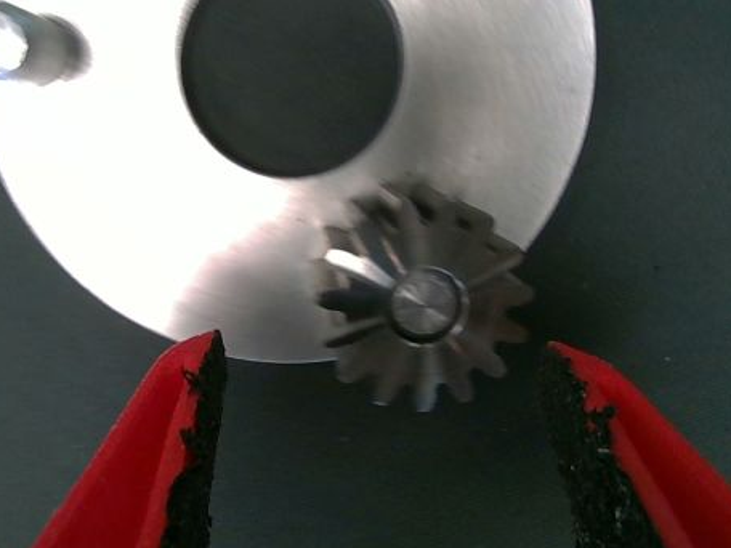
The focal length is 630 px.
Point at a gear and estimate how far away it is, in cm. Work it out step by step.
Pixel: (422, 289)
Opposite edges: (324, 287), (509, 307)
Size in the image = √((509 − 324)² + (307 − 287)²) = 186 px
Real size ≈ 3.6 cm
Depth = focal length × real size ÷ size in the image = 630 × 3.6 ÷ 186 = 12.2 cm
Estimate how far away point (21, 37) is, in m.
0.11
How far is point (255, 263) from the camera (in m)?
0.14
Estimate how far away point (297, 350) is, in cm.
14.3
